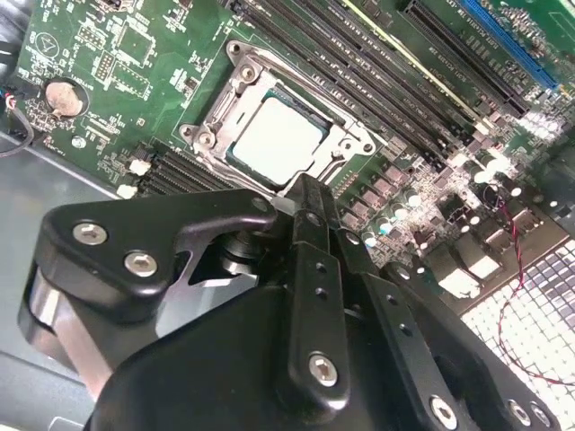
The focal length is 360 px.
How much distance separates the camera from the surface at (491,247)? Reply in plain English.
Seen from the camera, the surface at (491,247) lies at a depth of 234 millimeters.
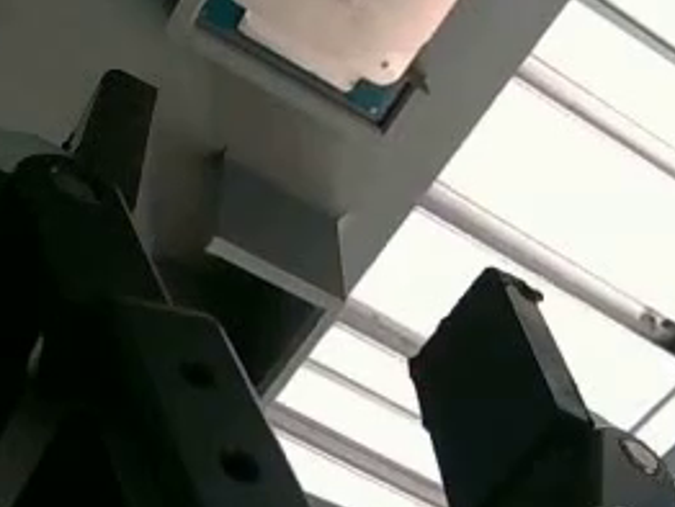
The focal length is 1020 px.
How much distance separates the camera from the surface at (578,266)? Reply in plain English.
Seen from the camera, the surface at (578,266) lies at a depth of 272 millimeters.
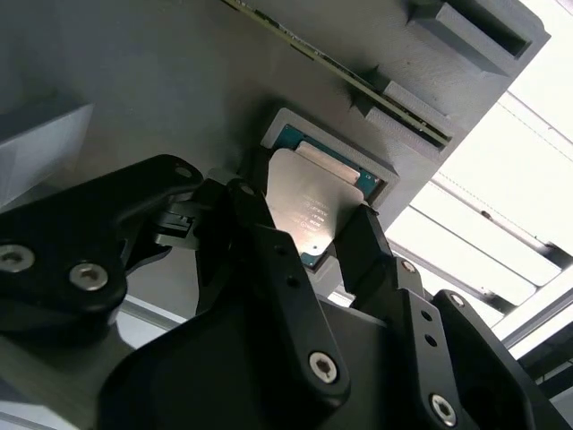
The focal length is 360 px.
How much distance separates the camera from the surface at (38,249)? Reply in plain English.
Seen from the camera, the surface at (38,249) lies at a depth of 63 millimeters.
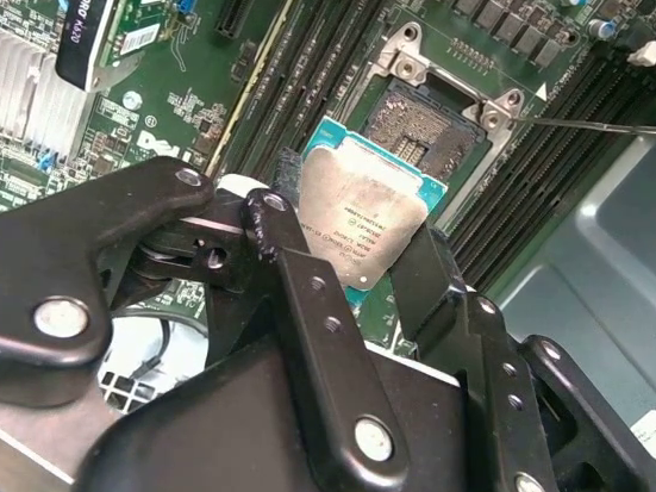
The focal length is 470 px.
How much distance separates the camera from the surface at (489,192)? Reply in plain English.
Seen from the camera, the surface at (489,192) lies at a depth of 233 millimeters.
